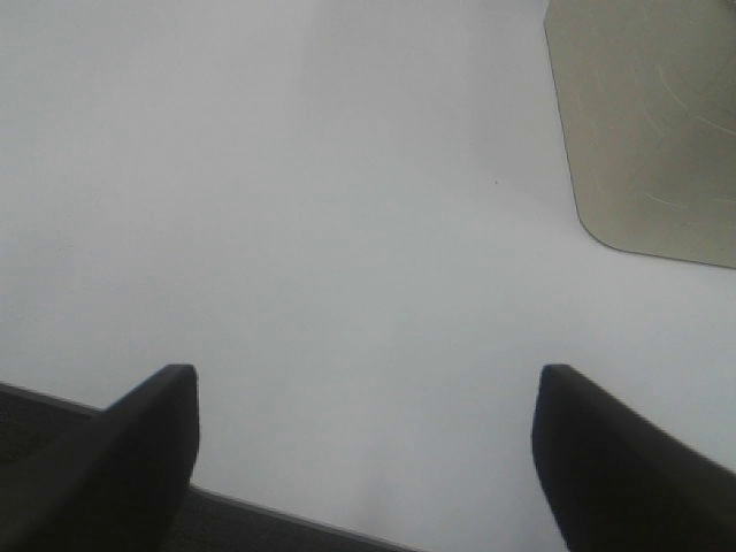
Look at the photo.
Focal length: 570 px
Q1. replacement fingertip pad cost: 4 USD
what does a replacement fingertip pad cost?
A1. A replacement fingertip pad costs 4 USD.

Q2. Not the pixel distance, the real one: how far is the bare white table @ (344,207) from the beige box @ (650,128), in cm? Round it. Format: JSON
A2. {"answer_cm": 21}

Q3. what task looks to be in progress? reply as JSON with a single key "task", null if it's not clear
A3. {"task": null}

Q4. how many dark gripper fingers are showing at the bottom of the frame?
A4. two fingers

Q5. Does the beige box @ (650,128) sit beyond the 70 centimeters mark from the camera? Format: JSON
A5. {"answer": false}

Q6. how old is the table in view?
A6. Can't tell the table's age from a photo.

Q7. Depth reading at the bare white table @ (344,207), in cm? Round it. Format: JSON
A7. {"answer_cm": 43}

